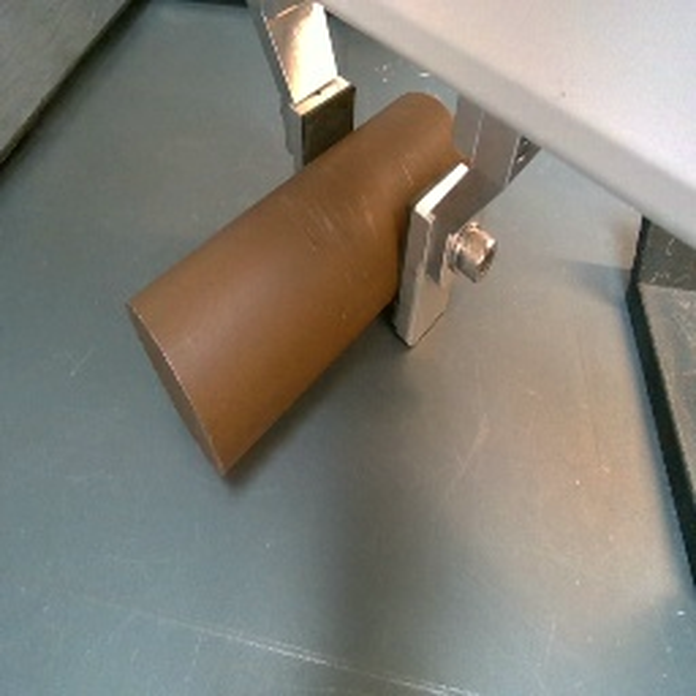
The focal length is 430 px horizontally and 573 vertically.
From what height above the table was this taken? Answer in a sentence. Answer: The camera is at 11.0 cm.
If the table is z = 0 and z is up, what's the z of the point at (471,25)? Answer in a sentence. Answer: Its height is 8.1 cm.
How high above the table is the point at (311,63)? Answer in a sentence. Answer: It's 4.2 cm up.
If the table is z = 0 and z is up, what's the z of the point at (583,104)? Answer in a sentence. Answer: It's 8.0 cm up.
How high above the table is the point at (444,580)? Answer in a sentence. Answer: It's 0.0 cm up.
